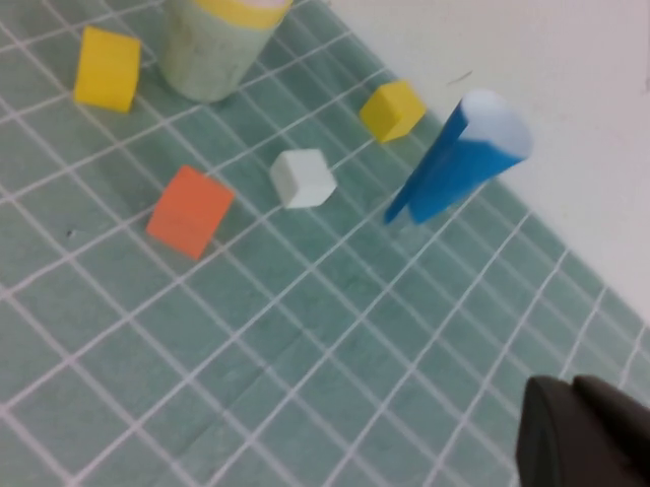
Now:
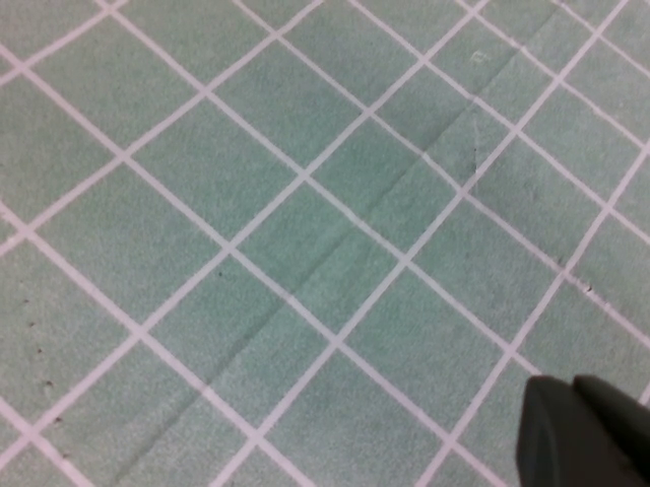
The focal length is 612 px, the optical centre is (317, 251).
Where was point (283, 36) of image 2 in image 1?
[72, 362]
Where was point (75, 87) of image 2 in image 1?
out of view
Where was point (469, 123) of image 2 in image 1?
[210, 436]
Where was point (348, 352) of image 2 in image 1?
out of view
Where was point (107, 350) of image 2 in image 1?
out of view
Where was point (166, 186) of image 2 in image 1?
out of view
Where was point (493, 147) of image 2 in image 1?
[224, 457]
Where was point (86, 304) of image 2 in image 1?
out of view
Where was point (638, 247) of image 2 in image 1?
out of view
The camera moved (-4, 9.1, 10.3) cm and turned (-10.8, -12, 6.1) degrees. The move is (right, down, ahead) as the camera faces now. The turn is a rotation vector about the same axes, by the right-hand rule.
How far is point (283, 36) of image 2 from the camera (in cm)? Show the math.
Match in image 1: (72, 362)
Lens distortion: small
Corrected for the turn = (72, 362) rotated by (10.8, 12, -6.1) degrees = (220, 259)
Shift in y = 259 - 36 = 223 px
Pixels from centre = 259 - 251 = 8 px
Depth = (focal length * move down - pixels from centre * move ahead) / shift = (612 * 9.1 - 8 * 10.3) / 223 = (5569.2 - 82.4) / 223 = 5486.8 / 223 = 24.6 cm
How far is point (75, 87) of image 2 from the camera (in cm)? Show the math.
Match in image 1: out of view, so can't triangulate
Estimated depth ≈ 21.7 cm
